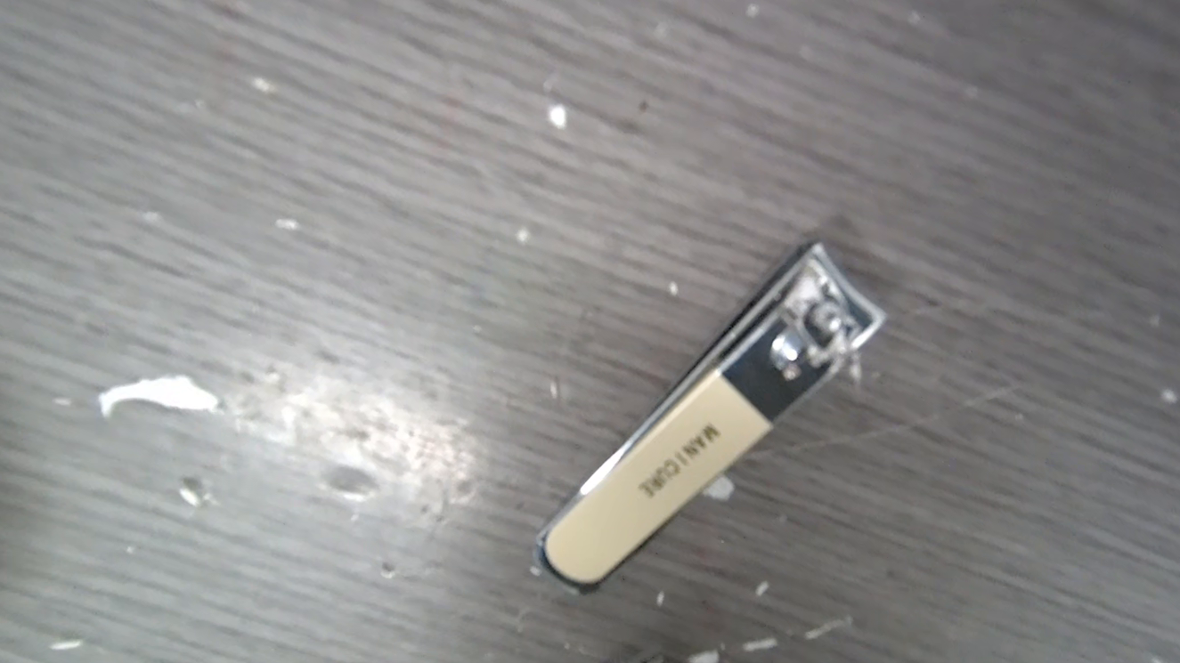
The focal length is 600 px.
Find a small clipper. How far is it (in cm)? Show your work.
Location: (806, 321)
Endpoints: (570, 585), (845, 280)
Apparent size = sqrt((845 - 570)**2 + (585 - 280)**2) = 411 px
Actual size ~ 5.4 cm
Depth = focal length * actual size / apparent size = 600 * 5.4 / 411 = 7.9 cm
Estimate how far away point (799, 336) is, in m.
0.074
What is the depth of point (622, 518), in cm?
8.2
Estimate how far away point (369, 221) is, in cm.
7.5
